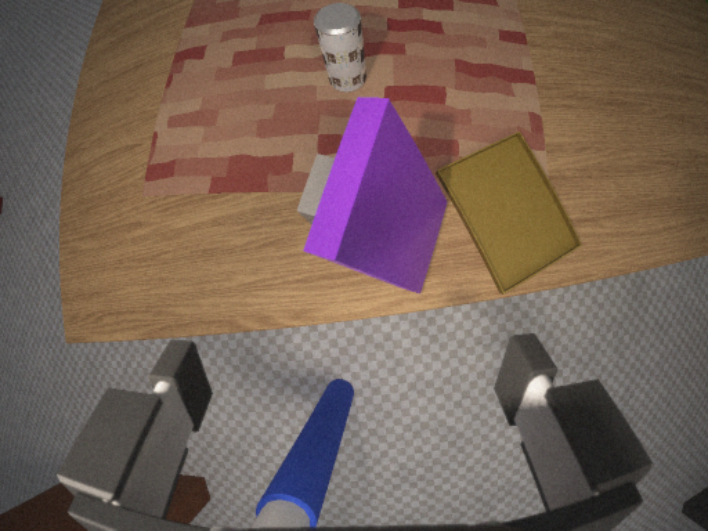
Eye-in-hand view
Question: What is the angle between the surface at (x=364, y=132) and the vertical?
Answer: Approx. 69 degrees.

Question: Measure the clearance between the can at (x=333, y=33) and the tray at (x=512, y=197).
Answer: Approx. 16 cm.

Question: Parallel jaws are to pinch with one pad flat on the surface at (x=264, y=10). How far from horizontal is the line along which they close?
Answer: Approx. 90 degrees.

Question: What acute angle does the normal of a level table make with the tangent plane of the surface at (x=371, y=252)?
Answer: Approx. 21 degrees.

